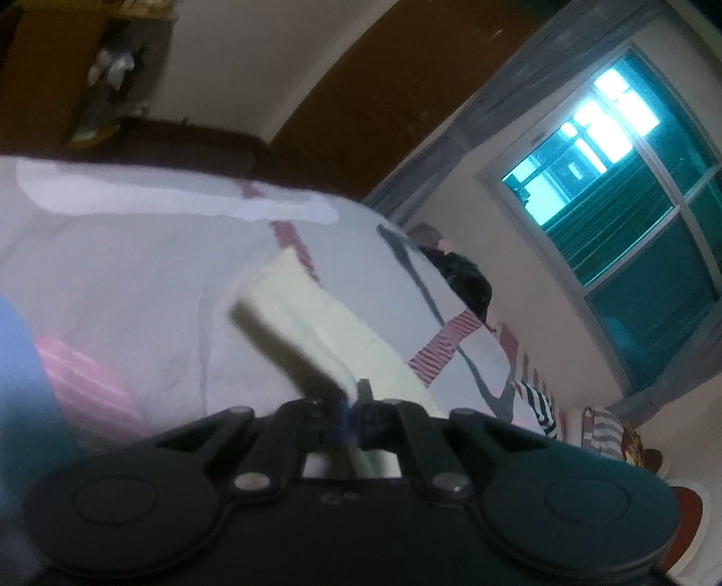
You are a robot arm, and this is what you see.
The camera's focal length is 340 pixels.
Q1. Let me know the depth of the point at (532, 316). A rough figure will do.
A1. 167 centimetres

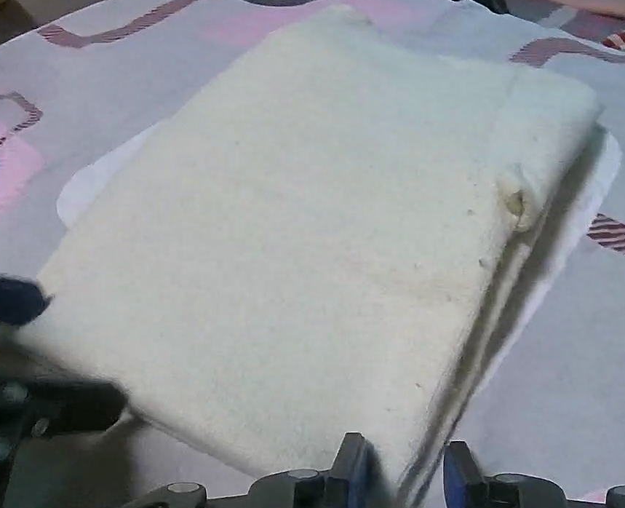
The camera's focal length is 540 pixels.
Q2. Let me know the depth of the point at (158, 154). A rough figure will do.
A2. 24 centimetres

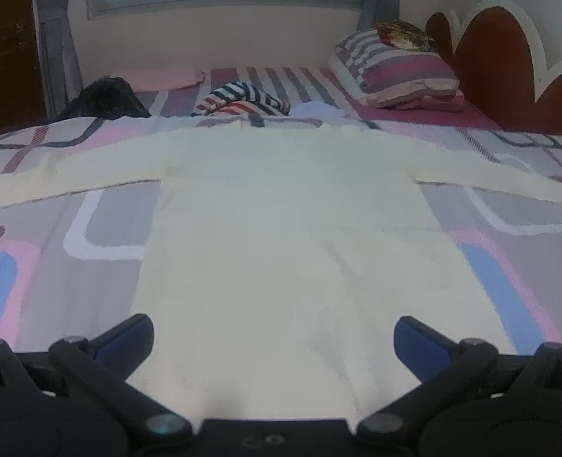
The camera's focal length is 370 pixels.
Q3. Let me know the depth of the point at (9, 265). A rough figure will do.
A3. 35 centimetres

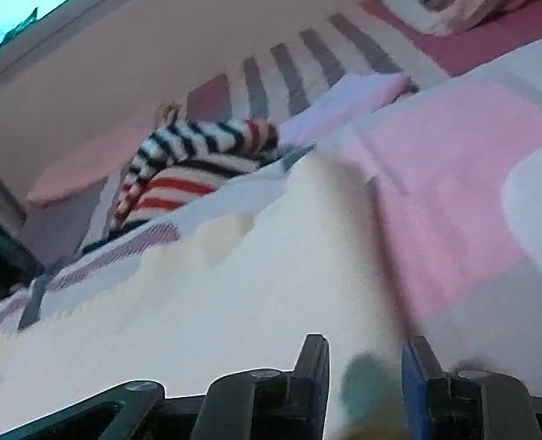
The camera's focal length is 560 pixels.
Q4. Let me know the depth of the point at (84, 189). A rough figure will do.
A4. 159 centimetres

